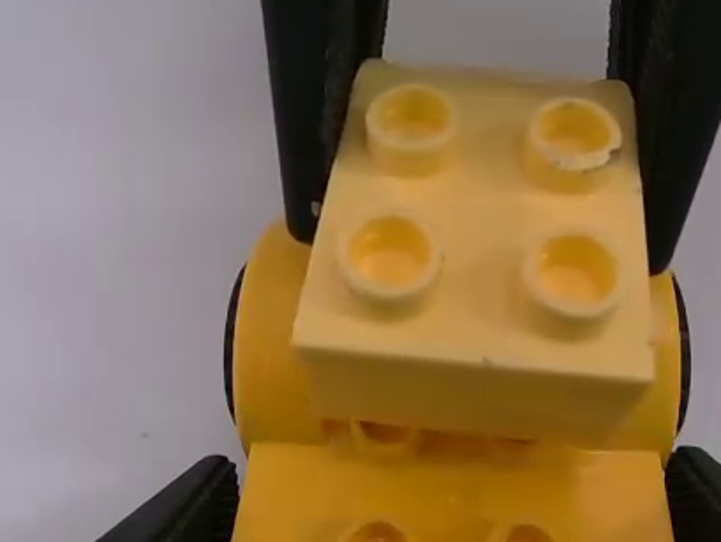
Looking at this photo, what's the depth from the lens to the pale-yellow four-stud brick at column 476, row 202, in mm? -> Close to 71 mm.
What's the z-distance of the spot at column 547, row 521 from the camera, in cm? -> Close to 7.8 cm.
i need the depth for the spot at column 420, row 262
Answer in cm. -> Looks like 6.8 cm.
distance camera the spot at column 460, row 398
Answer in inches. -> Roughly 2.7 in from the viewpoint.
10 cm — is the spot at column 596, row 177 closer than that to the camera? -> yes
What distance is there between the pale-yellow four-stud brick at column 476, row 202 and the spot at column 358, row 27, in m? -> roughly 0.026 m
